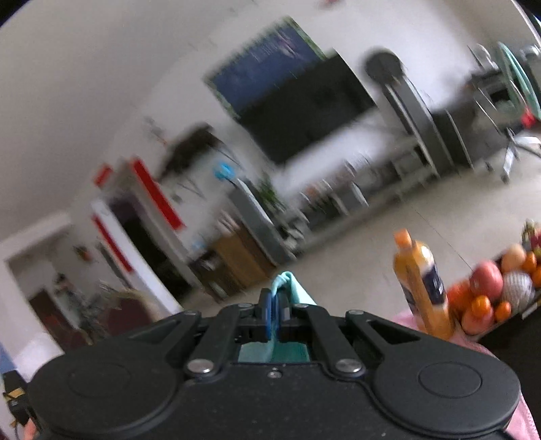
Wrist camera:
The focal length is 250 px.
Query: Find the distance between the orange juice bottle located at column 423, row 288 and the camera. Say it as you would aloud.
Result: forty-one centimetres
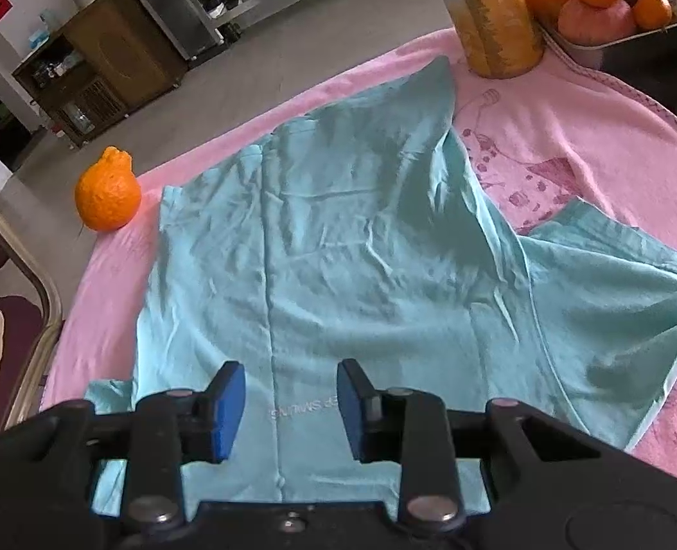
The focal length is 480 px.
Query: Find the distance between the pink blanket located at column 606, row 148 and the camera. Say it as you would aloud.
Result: thirty-four centimetres
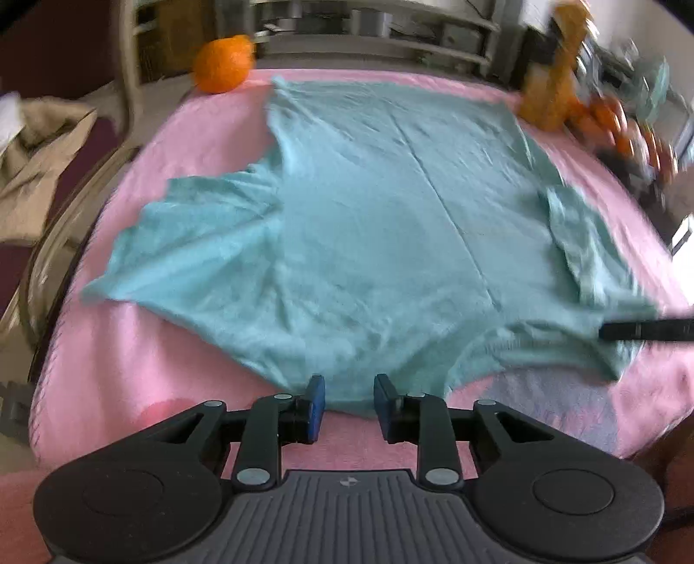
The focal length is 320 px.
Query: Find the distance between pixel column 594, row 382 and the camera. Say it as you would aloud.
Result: eighteen centimetres
